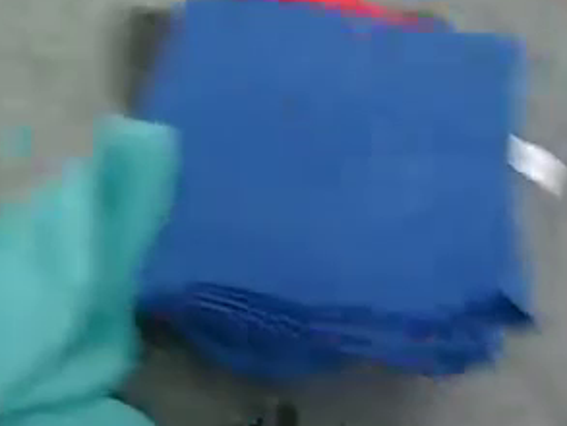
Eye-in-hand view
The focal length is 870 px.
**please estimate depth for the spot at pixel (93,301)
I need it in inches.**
11.5 inches

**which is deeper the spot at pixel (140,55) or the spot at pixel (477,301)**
The spot at pixel (140,55)

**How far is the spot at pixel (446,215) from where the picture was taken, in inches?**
12.2 inches

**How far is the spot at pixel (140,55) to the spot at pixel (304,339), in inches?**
6.4 inches

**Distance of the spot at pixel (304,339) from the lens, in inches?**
11.7 inches

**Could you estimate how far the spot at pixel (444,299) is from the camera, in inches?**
11.4 inches

